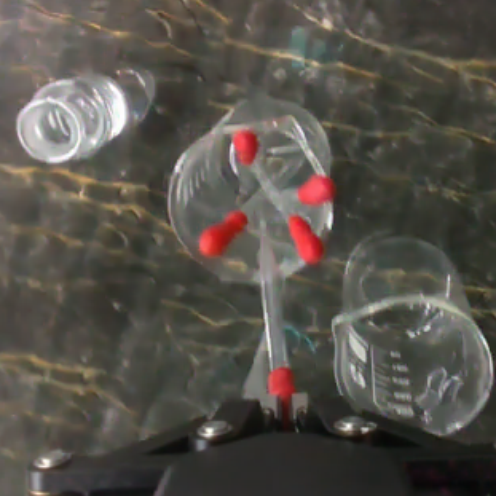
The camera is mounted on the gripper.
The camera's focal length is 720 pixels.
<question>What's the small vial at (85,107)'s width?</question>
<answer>Approximately 4.7 centimetres</answer>
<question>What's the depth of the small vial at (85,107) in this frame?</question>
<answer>Approximately 41.9 centimetres</answer>
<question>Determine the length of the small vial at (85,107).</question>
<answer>Approximately 7.7 centimetres</answer>
